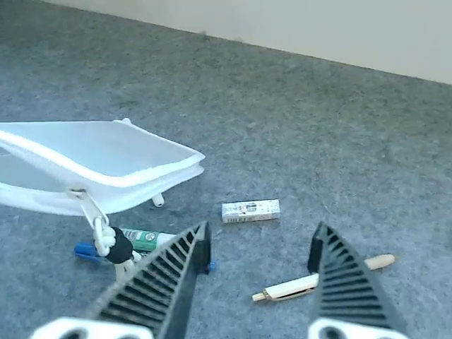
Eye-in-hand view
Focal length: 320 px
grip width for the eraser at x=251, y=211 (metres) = 0.020
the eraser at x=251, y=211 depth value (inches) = 12.8
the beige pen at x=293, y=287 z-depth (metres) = 0.289
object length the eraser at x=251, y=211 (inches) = 2.4
